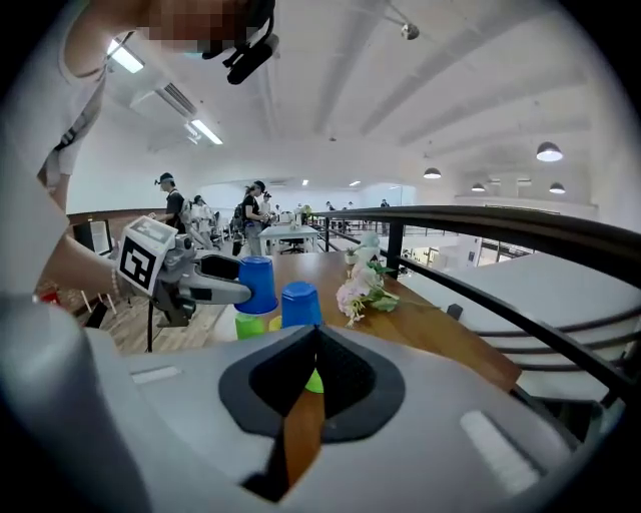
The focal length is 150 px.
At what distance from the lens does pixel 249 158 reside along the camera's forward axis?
11.934 feet

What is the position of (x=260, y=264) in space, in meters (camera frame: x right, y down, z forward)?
(-0.083, 0.017, 0.209)

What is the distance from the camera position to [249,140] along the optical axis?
11.175 ft

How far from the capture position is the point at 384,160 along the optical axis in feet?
13.202

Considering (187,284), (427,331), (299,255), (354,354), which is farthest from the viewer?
(299,255)

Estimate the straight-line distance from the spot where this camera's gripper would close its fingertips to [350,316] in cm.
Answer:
26.9

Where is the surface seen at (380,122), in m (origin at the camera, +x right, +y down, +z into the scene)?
(1.591, -3.369, 3.087)

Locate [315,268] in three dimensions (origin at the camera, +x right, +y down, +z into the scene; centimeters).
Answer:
(-1.5, 7.7, 71.8)

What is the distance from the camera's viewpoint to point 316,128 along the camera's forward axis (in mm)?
3397

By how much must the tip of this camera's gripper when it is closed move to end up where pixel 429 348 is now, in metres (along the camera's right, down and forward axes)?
(0.227, 0.139, 0.127)

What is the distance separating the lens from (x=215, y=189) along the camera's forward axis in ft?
13.580

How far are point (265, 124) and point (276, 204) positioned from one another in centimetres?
240.0

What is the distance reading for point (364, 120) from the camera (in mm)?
3078

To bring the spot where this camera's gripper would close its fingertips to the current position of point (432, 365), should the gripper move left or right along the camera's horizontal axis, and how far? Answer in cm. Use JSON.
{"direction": "right", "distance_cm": 5.8}

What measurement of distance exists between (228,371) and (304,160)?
464.8 cm

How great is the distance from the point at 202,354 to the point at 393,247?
741mm

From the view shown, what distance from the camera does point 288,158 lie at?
3802 mm

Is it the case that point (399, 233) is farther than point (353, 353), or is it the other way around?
point (399, 233)

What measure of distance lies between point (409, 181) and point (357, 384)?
18.839 ft

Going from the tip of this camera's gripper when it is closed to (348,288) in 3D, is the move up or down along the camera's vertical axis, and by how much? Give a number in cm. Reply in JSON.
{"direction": "down", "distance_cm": 3.9}

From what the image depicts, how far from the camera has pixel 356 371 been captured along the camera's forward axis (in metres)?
0.065

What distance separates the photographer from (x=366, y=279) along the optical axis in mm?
370

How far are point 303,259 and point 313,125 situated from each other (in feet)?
13.511

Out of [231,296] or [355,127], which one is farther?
[355,127]

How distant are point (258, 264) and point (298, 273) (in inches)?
18.16

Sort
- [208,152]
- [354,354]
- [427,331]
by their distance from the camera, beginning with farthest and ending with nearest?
[208,152] > [427,331] > [354,354]

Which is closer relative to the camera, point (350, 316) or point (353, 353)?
point (353, 353)
